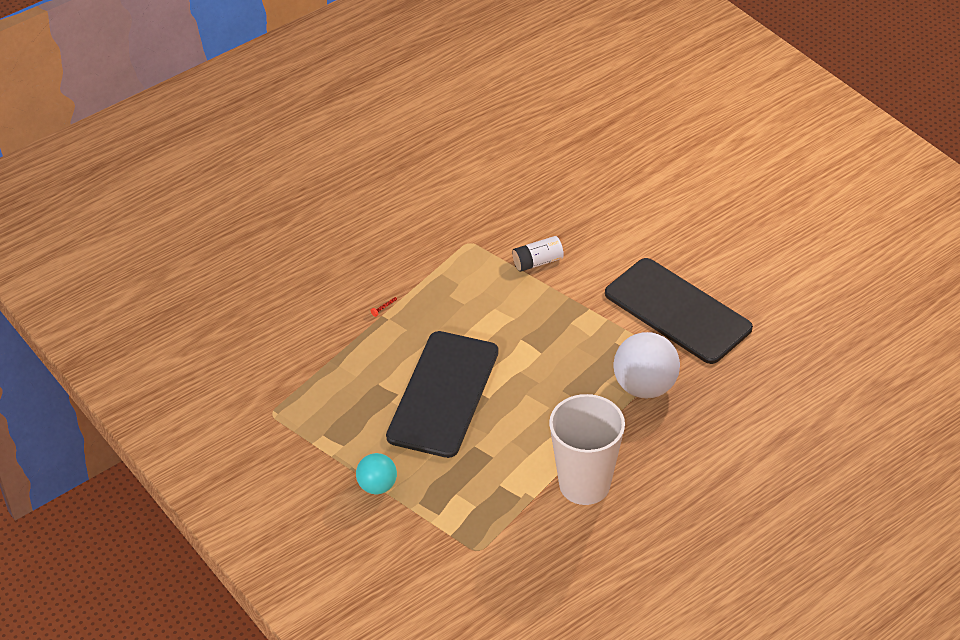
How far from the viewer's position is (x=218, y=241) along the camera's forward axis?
80.92 inches

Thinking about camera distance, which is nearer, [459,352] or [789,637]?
[789,637]

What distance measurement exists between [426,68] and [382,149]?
15.3cm

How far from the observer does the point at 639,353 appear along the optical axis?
1846 mm

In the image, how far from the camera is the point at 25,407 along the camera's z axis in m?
2.43

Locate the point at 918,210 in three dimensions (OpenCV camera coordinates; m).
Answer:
(0.488, -0.122, 2.069)

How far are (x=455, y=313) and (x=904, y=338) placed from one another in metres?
0.47

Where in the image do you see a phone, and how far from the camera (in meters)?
(678, 310), 1.961 meters

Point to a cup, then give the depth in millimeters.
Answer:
(586,433), 1801 millimeters

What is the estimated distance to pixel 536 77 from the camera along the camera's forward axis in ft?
7.34

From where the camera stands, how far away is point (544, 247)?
78.89 inches

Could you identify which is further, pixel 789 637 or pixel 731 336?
pixel 731 336

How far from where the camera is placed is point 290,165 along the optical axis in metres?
2.14

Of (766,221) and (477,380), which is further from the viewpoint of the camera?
(766,221)

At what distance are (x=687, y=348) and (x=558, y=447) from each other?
0.25 m

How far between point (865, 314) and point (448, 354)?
44.3 cm

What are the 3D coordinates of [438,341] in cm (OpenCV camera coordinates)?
(-4.3, 2.2, 193.7)

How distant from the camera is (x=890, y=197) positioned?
2.08m

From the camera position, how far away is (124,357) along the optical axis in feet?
6.37
